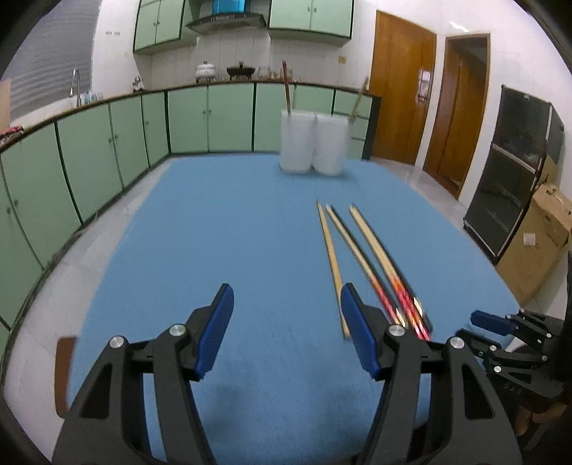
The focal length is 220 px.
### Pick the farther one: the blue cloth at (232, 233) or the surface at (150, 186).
the surface at (150, 186)

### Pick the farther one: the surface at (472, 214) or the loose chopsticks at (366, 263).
the surface at (472, 214)

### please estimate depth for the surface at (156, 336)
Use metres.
Roughly 0.149m.

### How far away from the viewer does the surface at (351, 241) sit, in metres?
The surface at (351, 241) sits about 0.267m away.

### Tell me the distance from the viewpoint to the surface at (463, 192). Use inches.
Roughly 68.0in from the viewpoint.

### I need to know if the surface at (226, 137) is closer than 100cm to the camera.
no

